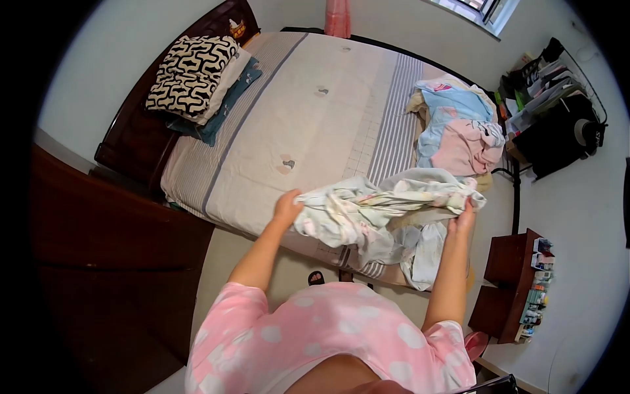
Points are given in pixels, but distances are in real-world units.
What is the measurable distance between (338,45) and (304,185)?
130.2 cm

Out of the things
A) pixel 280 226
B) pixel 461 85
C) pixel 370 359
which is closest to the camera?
pixel 370 359

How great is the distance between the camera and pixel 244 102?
3.959 ft

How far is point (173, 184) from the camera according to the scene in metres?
1.088

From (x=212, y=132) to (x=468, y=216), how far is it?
146.5cm

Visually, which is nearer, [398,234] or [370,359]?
[370,359]

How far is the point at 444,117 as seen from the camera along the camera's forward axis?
92.4 cm

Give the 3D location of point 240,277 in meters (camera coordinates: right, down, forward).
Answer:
(-0.203, 0.162, 0.385)

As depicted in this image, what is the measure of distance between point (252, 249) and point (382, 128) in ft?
3.509

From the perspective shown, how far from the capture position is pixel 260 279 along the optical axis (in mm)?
417

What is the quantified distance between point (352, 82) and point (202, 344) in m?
1.597

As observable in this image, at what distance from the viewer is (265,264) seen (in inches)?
17.46

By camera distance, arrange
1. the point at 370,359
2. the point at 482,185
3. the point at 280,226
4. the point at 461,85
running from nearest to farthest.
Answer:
the point at 370,359
the point at 280,226
the point at 461,85
the point at 482,185

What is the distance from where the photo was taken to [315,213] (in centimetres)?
60.1

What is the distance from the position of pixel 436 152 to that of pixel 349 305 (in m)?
0.977

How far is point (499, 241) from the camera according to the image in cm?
134.5

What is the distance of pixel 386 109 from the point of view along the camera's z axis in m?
1.235

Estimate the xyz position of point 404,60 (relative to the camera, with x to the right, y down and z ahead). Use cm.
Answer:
(61.9, -124.1, 134.7)

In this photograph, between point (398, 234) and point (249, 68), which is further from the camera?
point (249, 68)

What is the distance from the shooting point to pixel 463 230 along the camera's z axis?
1.394 ft

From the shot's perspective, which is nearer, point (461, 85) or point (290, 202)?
point (290, 202)

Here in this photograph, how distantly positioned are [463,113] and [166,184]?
6.547ft

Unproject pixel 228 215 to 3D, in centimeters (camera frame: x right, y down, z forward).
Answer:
(-60.5, 6.7, 105.5)
